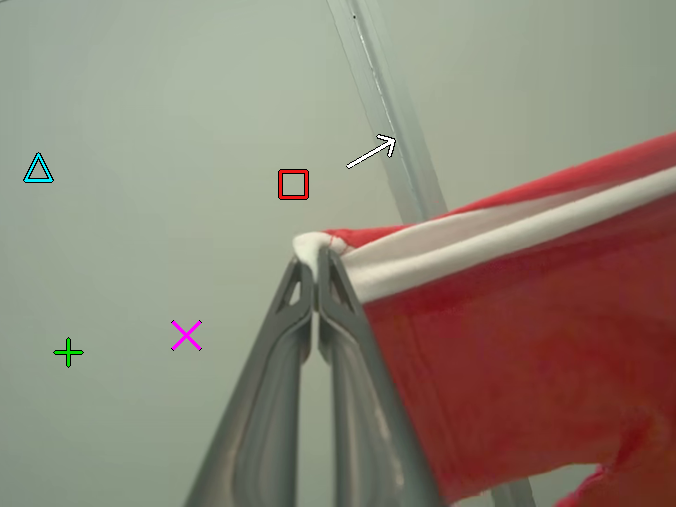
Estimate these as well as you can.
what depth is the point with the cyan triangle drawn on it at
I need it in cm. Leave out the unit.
33.8
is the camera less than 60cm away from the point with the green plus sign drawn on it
Yes.
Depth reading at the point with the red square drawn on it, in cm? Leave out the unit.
40.6
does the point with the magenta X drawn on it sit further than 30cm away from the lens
Yes.
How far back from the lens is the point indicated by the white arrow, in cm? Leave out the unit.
44.1
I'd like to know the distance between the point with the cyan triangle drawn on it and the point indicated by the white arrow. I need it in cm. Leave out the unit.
41.4
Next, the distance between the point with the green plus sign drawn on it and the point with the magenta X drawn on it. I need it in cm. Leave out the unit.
12.7
